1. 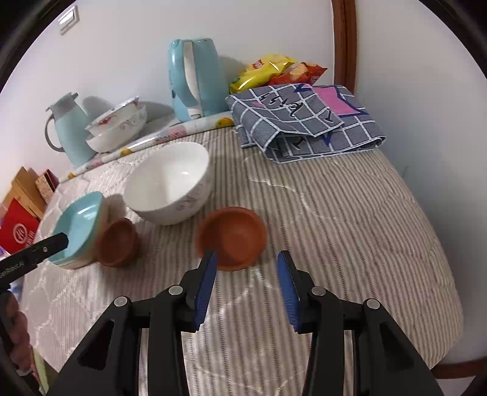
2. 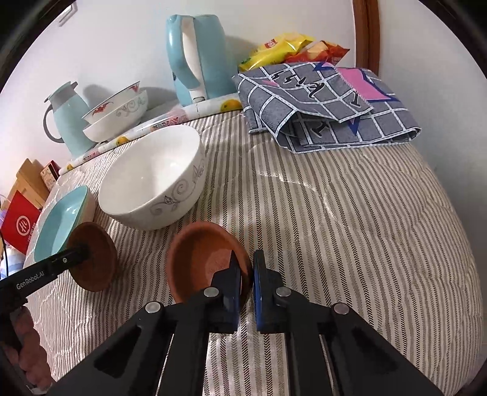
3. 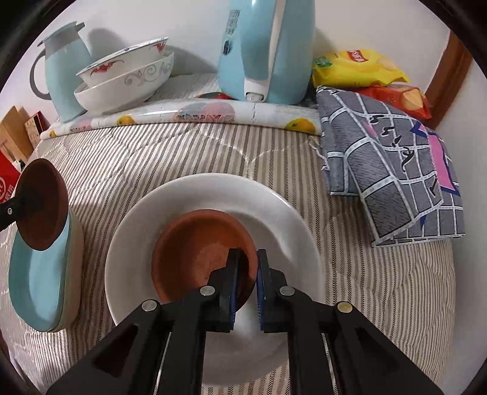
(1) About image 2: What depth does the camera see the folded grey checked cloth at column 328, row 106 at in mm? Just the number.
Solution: 219
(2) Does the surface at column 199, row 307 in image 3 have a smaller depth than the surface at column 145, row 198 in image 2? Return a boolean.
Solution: True
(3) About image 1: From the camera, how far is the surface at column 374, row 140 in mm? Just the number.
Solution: 257
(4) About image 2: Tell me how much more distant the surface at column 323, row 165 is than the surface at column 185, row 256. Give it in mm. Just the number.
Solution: 84
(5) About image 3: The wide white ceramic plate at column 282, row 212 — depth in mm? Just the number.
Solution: 108
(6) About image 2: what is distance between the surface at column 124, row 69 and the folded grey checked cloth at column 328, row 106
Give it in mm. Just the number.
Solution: 538
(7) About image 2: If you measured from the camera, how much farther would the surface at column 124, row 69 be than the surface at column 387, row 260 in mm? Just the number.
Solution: 210
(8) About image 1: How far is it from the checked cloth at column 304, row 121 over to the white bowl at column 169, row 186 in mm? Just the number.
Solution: 249
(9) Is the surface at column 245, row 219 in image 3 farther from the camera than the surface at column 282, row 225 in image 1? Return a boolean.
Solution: False
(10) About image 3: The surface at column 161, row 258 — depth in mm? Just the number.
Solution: 106
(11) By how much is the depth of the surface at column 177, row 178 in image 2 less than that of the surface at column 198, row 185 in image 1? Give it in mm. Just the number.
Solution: 60
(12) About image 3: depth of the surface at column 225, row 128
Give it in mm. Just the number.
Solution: 223
